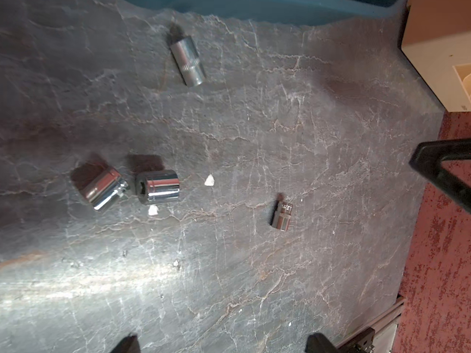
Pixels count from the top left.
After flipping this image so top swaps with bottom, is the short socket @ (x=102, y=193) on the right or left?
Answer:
left
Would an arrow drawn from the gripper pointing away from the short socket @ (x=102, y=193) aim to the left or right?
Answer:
right
